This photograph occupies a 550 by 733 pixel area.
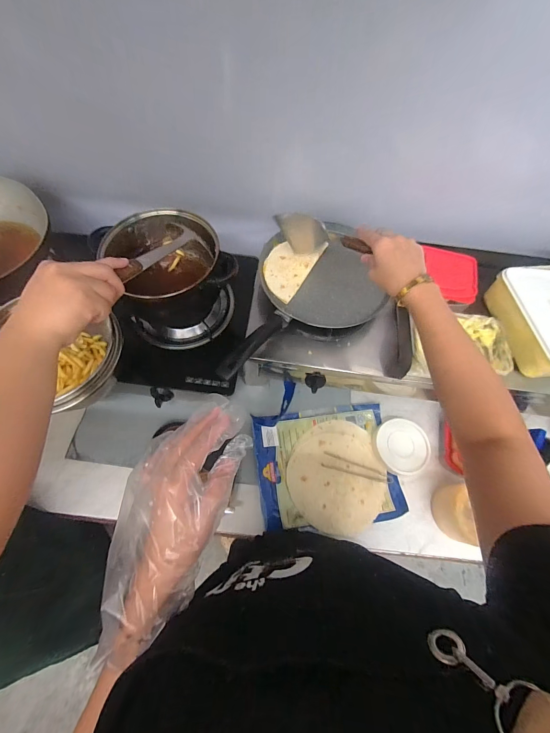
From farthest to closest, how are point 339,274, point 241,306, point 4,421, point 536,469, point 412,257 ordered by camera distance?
point 241,306 → point 339,274 → point 412,257 → point 536,469 → point 4,421

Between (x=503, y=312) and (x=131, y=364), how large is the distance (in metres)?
0.769

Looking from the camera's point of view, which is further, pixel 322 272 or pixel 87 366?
pixel 322 272

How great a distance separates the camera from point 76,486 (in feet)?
1.965

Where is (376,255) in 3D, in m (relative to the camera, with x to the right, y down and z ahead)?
(0.143, -0.156, 0.414)

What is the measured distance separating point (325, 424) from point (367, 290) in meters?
0.300

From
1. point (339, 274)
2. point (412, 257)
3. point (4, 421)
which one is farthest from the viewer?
point (339, 274)

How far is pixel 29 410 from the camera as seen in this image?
24.8cm

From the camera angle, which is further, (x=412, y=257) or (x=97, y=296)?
(x=412, y=257)

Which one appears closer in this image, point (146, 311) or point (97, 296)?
point (97, 296)

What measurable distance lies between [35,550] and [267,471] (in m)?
0.407

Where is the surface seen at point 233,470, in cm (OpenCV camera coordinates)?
(-4.1, 10.3, 29.4)

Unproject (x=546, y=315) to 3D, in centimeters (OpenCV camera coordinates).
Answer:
(47.5, -8.8, 51.5)

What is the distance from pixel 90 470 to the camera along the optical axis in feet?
2.033

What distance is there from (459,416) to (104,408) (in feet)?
2.146

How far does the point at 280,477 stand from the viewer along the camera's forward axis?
0.614m

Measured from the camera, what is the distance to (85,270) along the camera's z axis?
0.317m

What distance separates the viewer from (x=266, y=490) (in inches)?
23.61

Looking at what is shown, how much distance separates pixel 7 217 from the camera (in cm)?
63.1

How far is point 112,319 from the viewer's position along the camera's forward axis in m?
0.528

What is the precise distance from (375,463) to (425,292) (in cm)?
39.1

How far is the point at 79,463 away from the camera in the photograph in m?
0.613

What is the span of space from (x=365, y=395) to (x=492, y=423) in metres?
0.392
